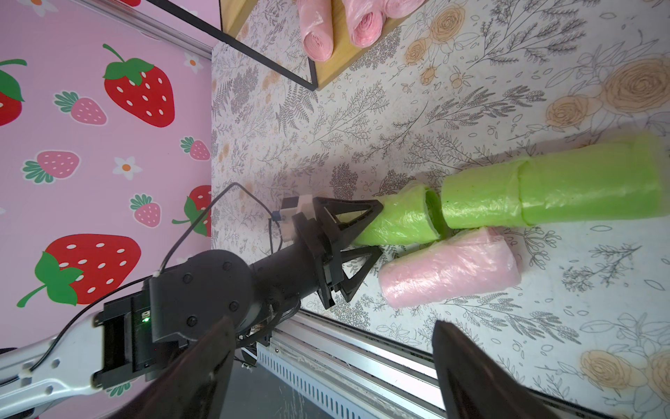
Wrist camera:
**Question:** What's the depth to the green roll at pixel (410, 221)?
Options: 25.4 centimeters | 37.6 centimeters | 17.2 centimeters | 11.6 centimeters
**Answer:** 25.4 centimeters

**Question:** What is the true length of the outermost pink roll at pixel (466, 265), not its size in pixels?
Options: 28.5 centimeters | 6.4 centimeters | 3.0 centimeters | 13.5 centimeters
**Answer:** 13.5 centimeters

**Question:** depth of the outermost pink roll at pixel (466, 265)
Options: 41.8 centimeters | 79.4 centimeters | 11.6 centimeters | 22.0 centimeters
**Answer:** 22.0 centimeters

